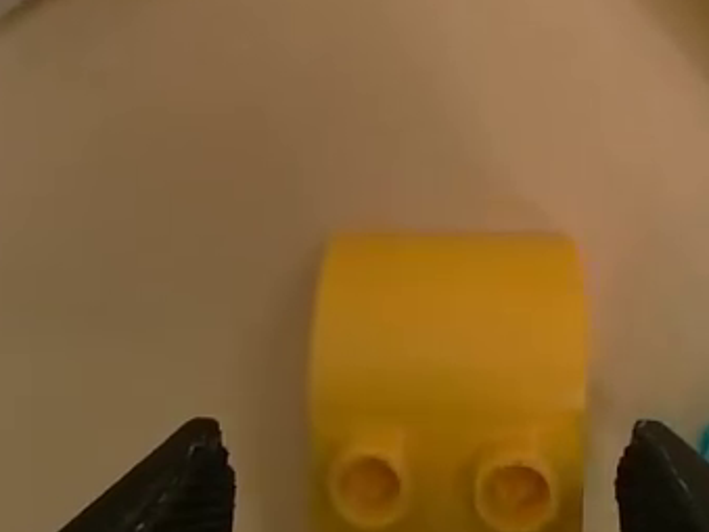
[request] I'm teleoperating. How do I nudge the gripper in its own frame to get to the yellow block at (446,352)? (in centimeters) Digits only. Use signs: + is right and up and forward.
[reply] 0.3, 1.8, -0.2
